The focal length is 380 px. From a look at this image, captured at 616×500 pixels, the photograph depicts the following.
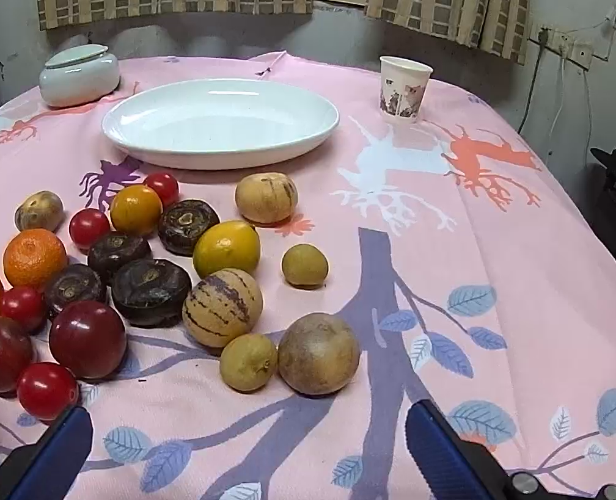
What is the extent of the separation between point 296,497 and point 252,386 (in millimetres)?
56

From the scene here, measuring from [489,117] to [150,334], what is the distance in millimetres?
617

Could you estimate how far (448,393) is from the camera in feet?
0.602

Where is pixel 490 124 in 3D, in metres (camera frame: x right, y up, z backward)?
(0.297, 0.206, -0.532)

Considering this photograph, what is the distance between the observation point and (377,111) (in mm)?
500

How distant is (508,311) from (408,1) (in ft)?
3.122

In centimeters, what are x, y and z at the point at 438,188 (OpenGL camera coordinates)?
(12.6, 6.1, -34.5)

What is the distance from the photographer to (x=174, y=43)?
3.424 feet

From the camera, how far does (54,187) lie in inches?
11.61

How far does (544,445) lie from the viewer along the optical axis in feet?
0.516

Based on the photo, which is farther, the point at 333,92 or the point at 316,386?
the point at 333,92

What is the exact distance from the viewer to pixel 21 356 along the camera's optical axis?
0.458ft

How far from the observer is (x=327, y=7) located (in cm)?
95.6

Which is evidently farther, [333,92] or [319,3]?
[319,3]

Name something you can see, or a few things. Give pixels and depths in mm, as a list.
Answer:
- lidded jar (79, 71): 451 mm
- empty white oval plate (220, 123): 413 mm
- pink patterned tablecloth (531, 297): 244 mm
- paper cup (403, 83): 449 mm

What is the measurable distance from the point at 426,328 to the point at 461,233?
0.111 m

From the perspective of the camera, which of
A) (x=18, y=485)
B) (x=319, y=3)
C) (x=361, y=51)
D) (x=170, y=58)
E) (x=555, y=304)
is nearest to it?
(x=18, y=485)

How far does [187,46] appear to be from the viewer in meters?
1.051
